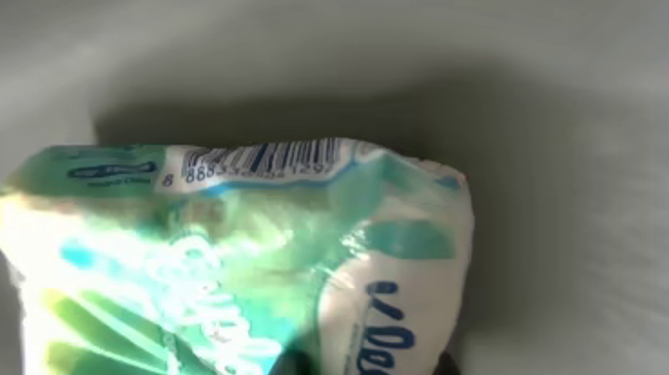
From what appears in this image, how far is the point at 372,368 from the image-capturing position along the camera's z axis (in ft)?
0.276

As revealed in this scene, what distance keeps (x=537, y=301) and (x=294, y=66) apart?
62 mm

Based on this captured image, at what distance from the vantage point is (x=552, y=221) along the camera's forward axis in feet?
0.338

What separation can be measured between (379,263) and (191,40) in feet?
0.186

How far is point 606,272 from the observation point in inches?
4.05

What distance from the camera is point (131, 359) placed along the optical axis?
106 mm

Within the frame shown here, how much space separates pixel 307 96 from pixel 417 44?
0.87 inches

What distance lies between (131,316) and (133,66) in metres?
0.047

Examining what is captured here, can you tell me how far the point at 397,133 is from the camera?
0.106 m

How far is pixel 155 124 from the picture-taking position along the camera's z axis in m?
0.116

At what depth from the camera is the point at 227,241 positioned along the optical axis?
0.094 m

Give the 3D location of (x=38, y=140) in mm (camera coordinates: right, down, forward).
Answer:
(-61, -10, 122)

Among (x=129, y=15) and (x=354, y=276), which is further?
(x=129, y=15)

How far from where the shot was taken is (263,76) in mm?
109

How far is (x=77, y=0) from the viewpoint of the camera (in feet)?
0.367

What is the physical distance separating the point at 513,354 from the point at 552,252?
0.068 ft

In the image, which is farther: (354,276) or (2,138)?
(2,138)

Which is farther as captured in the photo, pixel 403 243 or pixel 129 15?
pixel 129 15

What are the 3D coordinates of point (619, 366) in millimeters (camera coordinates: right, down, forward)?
(51, 32, 106)

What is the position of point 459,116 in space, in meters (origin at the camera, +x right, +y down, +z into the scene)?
(0.022, -0.012, 0.103)
